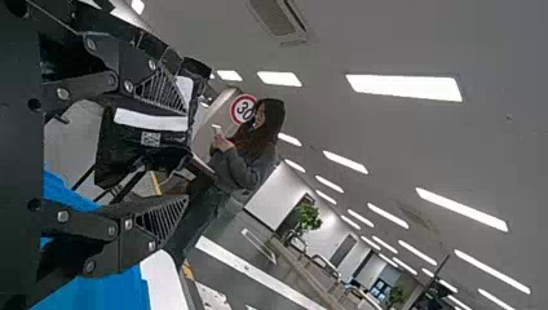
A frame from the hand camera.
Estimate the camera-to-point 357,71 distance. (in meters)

3.04 m

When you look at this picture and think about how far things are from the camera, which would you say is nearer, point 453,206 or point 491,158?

point 491,158

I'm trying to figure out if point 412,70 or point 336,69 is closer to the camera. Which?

point 412,70

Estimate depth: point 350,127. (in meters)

4.16 m

